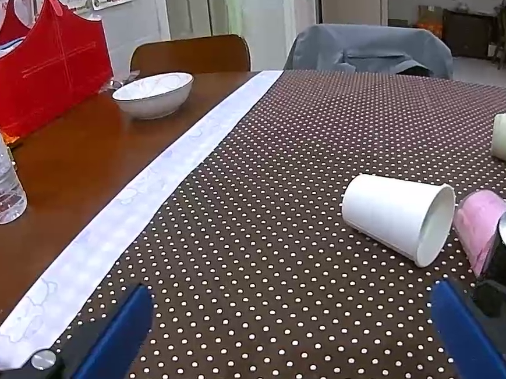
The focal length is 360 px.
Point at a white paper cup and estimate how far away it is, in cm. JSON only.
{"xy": [398, 218], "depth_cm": 28.1}
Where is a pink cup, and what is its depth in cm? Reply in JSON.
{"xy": [479, 232], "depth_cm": 27.1}
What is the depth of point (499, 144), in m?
0.421
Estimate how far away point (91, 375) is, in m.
0.067
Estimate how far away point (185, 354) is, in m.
0.235
